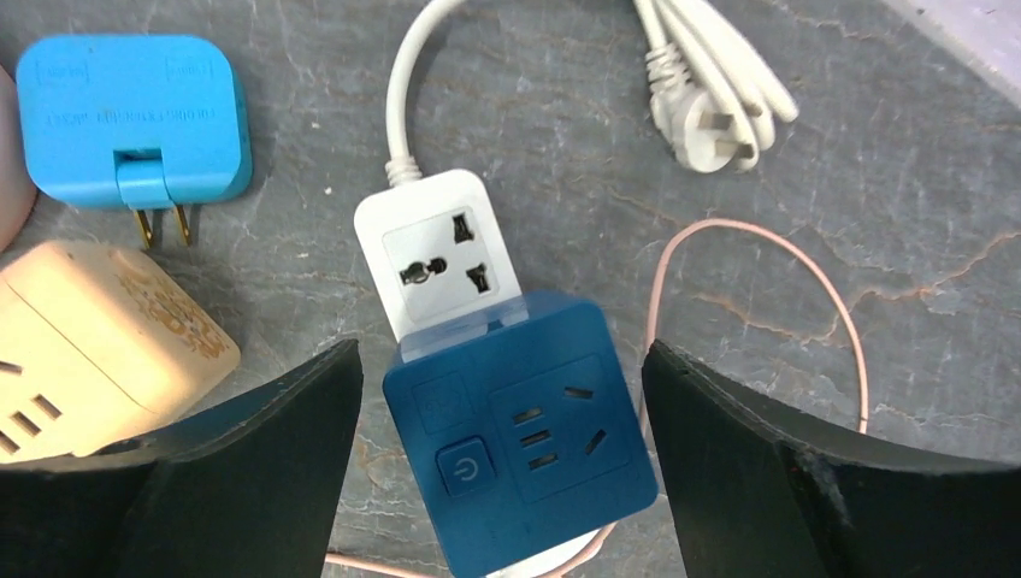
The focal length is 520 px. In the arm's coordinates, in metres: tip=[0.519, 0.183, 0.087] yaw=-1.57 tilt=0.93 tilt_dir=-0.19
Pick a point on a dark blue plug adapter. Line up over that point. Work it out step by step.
Dark blue plug adapter: pixel (505, 385)
Going straight down, the gripper lands at: (502, 349)
Error right in the image ≈ -0.004 m
Error up in the image ≈ -0.008 m
Image right, in the arm's axes = (cos(yaw), sin(yaw)) = (cos(-1.57), sin(-1.57)) = (0.001, -1.000)
Image up, in the arm's axes = (-sin(yaw), cos(yaw)) = (1.000, 0.001)
Move = error right × image right + error up × image up = -0.004 × (0.001, -1.000) + (-0.008) × (1.000, 0.001) = (-0.008, 0.004) m
New position = tip + move = (0.519, 0.183) + (-0.008, 0.004) = (0.511, 0.187) m
Distance to move = √((-0.008)² + 0.004²) = 0.009 m
Lined up before the move (within 0.02 m)? 0.009 < 0.02, so yes
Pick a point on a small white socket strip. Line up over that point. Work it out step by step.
Small white socket strip: pixel (426, 228)
Going straight down, the gripper lands at: (502, 349)
Error right in the image ≈ -0.018 m
Error up in the image ≈ 0.039 m
Image right, in the arm's axes = (cos(yaw), sin(yaw)) = (cos(-1.57), sin(-1.57)) = (0.001, -1.000)
Image up, in the arm's axes = (-sin(yaw), cos(yaw)) = (1.000, 0.001)
Move = error right × image right + error up × image up = -0.018 × (0.001, -1.000) + 0.039 × (1.000, 0.001) = (0.039, 0.018) m
New position = tip + move = (0.519, 0.183) + (0.039, 0.018) = (0.558, 0.201) m
Distance to move = √(0.039² + 0.018²) = 0.043 m
Lined up before the move (within 0.02 m)? 0.043 ≥ 0.02, so no
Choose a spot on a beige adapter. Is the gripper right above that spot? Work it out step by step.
Beige adapter: pixel (114, 352)
Going straight down, the gripper lands at: (502, 349)
Error right in the image ≈ -0.104 m
Error up in the image ≈ -0.001 m
Image right, in the arm's axes = (cos(yaw), sin(yaw)) = (cos(-1.57), sin(-1.57)) = (0.001, -1.000)
Image up, in the arm's axes = (-sin(yaw), cos(yaw)) = (1.000, 0.001)
Move = error right × image right + error up × image up = -0.104 × (0.001, -1.000) + (-0.001) × (1.000, 0.001) = (-0.001, 0.104) m
New position = tip + move = (0.519, 0.183) + (-0.001, 0.104) = (0.518, 0.287) m
Distance to move = √((-0.001)² + 0.104²) = 0.104 m
Lined up (within 0.02 m)? 0.104 ≥ 0.02, so no
